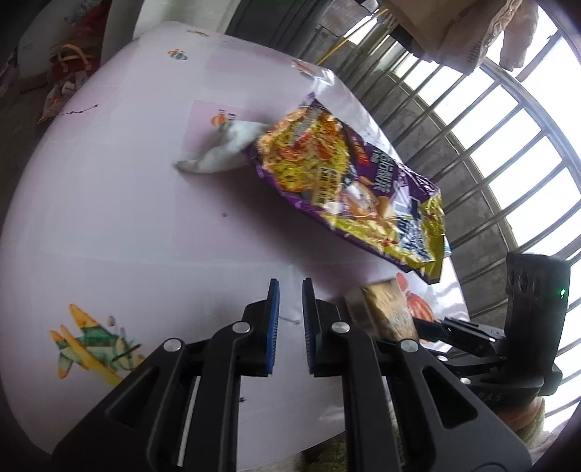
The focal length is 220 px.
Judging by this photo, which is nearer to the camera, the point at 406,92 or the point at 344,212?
the point at 344,212

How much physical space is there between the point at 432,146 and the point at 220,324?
1.142m

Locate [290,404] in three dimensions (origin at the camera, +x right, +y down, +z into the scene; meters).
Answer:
(-0.001, 0.109, 0.116)

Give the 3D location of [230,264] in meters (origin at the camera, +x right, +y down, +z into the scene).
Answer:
(-0.040, 0.019, 0.146)

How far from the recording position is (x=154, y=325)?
103mm

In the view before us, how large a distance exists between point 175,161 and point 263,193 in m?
0.081

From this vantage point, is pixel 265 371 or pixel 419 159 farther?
pixel 419 159

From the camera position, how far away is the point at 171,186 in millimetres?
148

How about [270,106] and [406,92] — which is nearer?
[270,106]

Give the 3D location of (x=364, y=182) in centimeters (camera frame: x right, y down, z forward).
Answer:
(6.5, -4.8, 19.0)

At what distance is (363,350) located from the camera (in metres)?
0.064

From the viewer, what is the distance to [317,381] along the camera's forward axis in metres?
0.133

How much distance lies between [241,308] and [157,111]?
0.667 ft

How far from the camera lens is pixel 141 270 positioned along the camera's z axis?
0.112 meters

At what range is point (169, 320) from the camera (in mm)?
109

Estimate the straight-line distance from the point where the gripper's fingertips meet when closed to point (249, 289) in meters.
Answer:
0.031

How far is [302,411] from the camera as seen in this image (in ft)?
0.383

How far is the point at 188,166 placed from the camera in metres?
0.161

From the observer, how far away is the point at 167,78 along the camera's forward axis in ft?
0.660

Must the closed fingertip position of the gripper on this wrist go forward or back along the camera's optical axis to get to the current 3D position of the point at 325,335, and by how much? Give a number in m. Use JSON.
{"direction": "back", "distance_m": 0.053}

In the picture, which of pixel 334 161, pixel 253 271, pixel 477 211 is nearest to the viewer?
pixel 253 271

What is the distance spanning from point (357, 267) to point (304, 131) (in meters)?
0.137

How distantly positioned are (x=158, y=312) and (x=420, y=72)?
55.78 inches

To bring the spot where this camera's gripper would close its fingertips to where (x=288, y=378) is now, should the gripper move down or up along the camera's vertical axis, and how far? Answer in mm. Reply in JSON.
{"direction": "down", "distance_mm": 58}

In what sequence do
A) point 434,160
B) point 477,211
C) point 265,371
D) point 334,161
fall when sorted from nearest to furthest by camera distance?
point 265,371 < point 334,161 < point 477,211 < point 434,160

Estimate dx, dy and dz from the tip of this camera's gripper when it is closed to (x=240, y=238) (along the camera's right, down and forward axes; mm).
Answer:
(-36, -33, 28)

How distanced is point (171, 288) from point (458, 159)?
3.600ft
